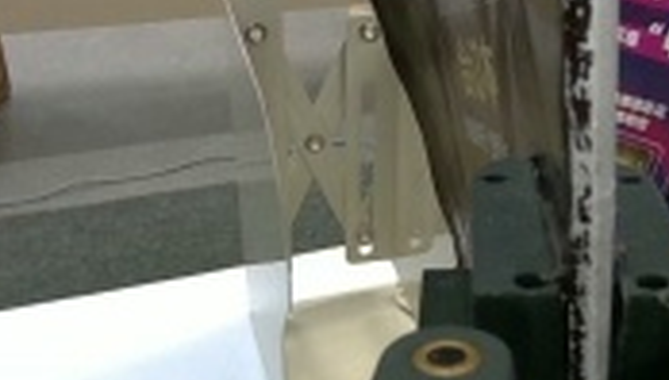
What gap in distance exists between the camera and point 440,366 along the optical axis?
0.073 metres

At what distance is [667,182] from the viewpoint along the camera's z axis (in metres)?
0.294

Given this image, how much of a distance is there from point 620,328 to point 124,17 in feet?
5.138

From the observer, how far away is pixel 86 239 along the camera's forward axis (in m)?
1.609

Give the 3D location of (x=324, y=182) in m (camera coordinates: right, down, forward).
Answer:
(-0.003, -0.004, 0.407)

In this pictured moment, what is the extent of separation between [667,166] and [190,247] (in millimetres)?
1356

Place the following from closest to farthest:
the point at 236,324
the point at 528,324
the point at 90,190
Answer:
1. the point at 528,324
2. the point at 236,324
3. the point at 90,190

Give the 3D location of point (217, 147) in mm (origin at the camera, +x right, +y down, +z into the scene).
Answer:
(-244, -93, 1877)

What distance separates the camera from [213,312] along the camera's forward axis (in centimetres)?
44.0

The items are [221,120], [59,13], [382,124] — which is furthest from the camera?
[221,120]

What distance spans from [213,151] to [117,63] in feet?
1.667

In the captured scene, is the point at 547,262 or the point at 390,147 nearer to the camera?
the point at 547,262

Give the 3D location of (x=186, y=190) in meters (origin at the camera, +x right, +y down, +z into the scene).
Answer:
(-0.284, -0.001, 1.738)

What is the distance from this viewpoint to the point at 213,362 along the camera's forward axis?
41.1 cm

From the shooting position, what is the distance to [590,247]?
7.2cm

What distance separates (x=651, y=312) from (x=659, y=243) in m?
0.013

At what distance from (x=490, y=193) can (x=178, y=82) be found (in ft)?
6.800

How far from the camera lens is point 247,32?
35.9 cm

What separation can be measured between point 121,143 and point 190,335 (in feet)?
4.972

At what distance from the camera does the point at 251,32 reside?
0.359m

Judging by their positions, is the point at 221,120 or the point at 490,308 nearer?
the point at 490,308

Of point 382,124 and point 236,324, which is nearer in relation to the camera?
point 382,124

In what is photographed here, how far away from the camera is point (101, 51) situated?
7.425 feet
